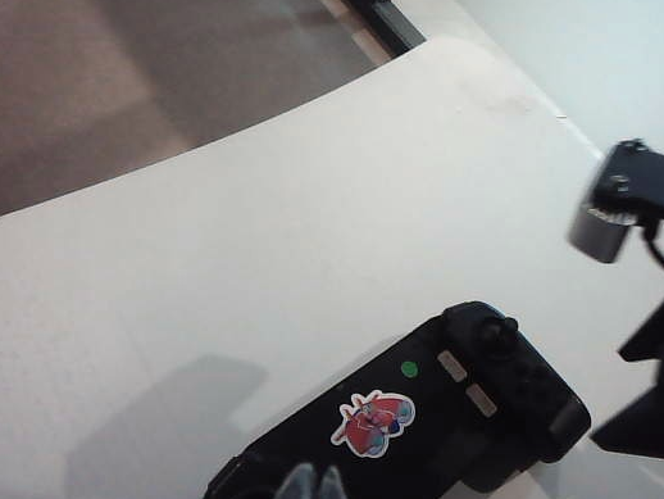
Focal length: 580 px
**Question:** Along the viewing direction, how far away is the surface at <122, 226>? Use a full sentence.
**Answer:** The surface at <122, 226> sits 37.3 cm from the camera.

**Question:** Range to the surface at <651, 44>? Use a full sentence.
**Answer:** The surface at <651, 44> appears at a camera distance of 111.3 cm.

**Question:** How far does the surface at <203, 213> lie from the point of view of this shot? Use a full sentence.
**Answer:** The surface at <203, 213> lies at roughly 39.2 cm from the camera.

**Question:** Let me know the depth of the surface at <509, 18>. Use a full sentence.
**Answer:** The camera depth at the surface at <509, 18> is 137.4 cm.

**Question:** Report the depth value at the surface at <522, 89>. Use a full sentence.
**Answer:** The range from the camera to the surface at <522, 89> is 55.7 cm.

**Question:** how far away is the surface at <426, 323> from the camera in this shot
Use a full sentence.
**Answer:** The distance from the camera to the surface at <426, 323> comes out to 35.8 cm.

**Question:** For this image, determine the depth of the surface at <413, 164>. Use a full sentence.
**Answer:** The distance between the lens and the surface at <413, 164> is 46.6 cm.

